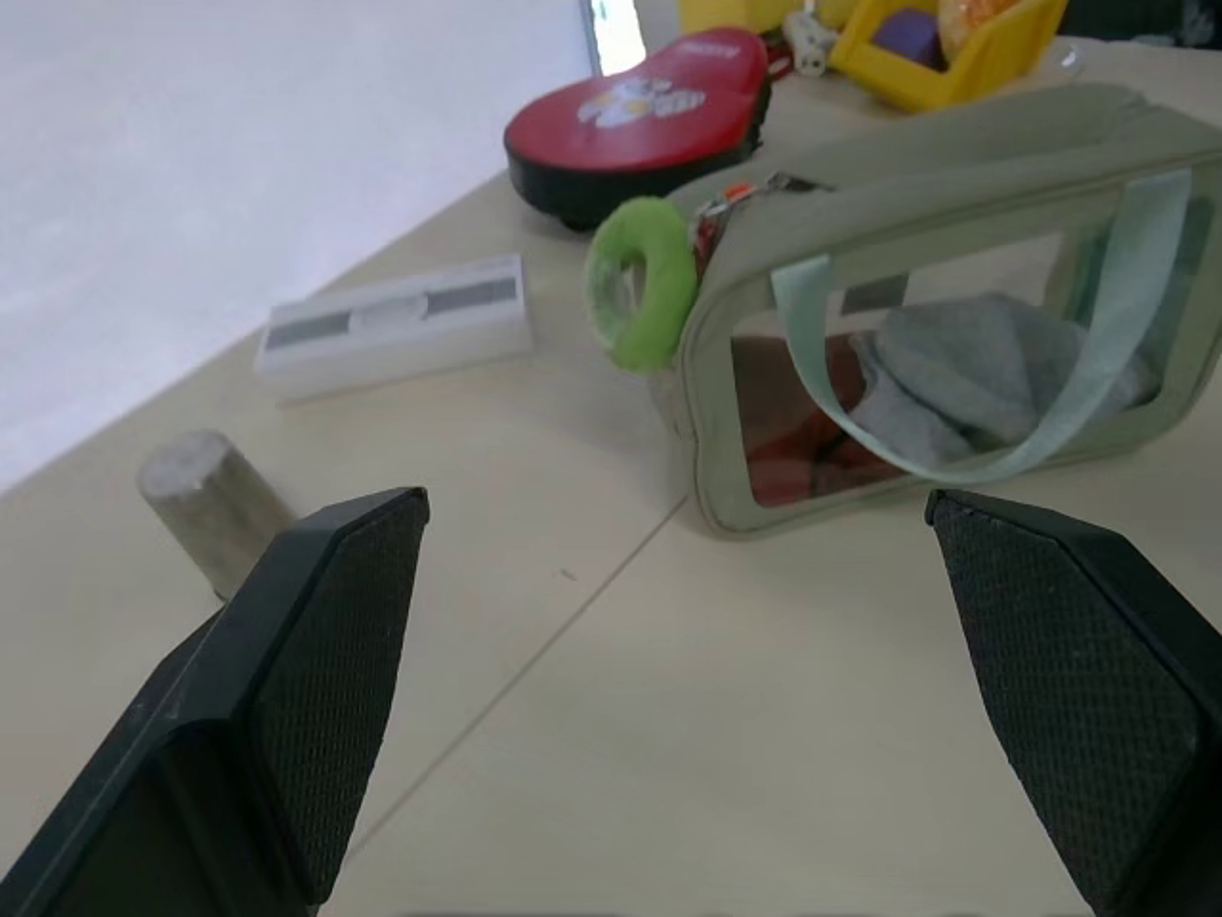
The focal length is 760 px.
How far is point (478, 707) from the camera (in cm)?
33.1
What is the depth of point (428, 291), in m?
0.51
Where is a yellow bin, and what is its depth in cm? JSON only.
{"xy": [948, 44], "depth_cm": 59.2}
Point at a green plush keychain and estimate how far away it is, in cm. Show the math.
Position in the image: (642, 281)
Edge pixels: (642, 197), (642, 373)
Size in pixels = 373 − 197 = 176 px
Physical size ≈ 6.9 cm
Distance = focal length × physical size ÷ size in pixels = 760 × 6.9 ÷ 176 = 29.8 cm
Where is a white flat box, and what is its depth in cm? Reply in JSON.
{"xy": [396, 323], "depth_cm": 49.3}
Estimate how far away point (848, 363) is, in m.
0.35
